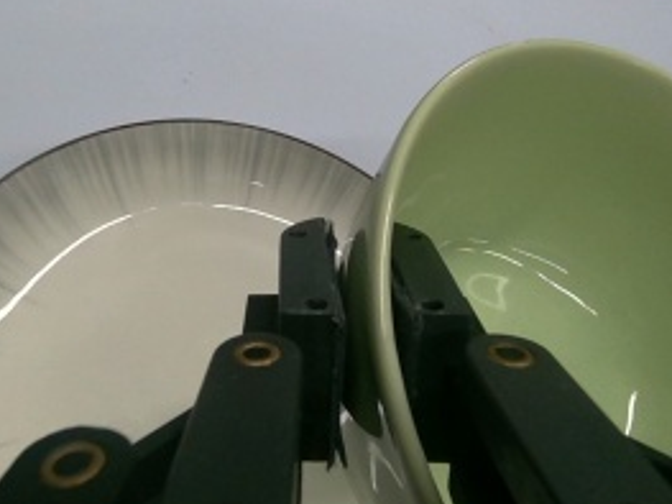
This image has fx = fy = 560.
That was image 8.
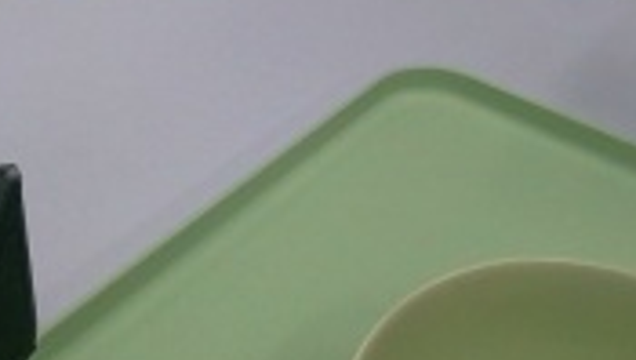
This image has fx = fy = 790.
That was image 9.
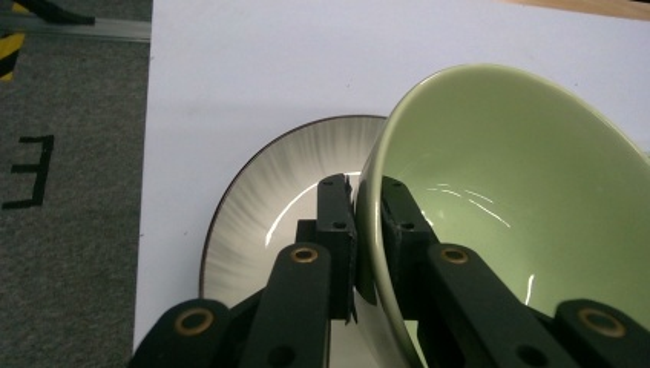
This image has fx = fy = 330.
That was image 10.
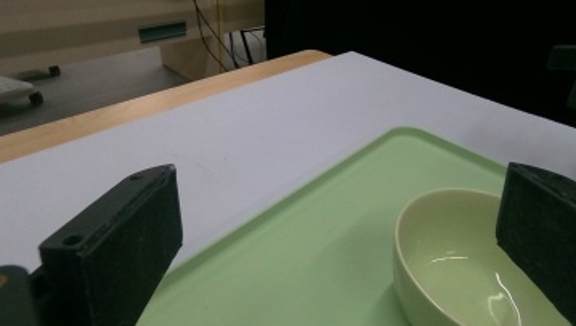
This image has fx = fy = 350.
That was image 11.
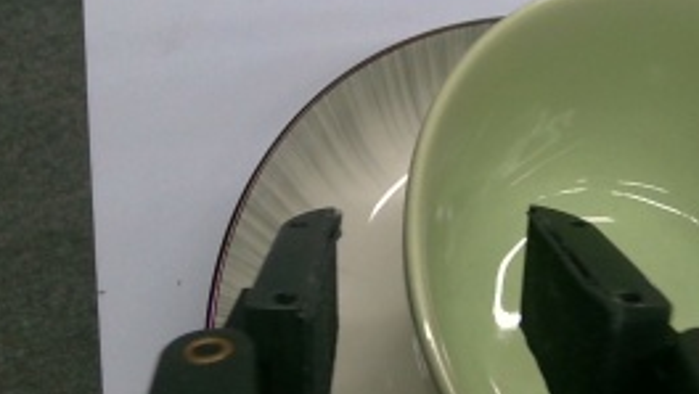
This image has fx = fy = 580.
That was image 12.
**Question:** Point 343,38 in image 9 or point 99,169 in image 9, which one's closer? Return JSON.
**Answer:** {"estimate": "point 99,169 in image 9"}

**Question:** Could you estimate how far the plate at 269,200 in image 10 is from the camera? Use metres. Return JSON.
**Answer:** {"estimate_m": 0.170}

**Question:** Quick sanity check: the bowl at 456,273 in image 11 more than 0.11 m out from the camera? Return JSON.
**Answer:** {"estimate": true}

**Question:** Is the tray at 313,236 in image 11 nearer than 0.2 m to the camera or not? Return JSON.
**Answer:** {"estimate": false}

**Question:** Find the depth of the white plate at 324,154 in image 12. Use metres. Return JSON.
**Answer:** {"estimate_m": 0.150}

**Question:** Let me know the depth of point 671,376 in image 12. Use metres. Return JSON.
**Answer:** {"estimate_m": 0.064}

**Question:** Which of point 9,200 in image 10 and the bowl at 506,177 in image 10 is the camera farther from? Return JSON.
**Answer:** {"estimate": "point 9,200 in image 10"}

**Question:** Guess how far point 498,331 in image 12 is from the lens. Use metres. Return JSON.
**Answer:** {"estimate_m": 0.148}

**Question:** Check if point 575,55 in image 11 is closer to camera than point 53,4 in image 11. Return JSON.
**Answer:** {"estimate": true}

